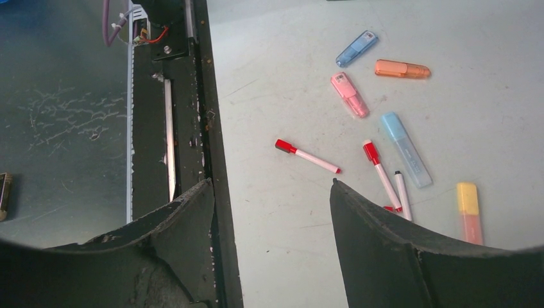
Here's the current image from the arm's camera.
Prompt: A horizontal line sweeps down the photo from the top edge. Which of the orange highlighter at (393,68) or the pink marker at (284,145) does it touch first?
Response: the orange highlighter

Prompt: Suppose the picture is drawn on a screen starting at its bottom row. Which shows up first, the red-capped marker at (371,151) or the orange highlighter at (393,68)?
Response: the red-capped marker

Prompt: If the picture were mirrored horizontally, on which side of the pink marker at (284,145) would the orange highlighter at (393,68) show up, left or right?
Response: left

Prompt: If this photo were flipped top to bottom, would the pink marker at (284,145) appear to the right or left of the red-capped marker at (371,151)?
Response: left

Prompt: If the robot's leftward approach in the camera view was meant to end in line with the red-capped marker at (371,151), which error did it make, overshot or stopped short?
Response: overshot

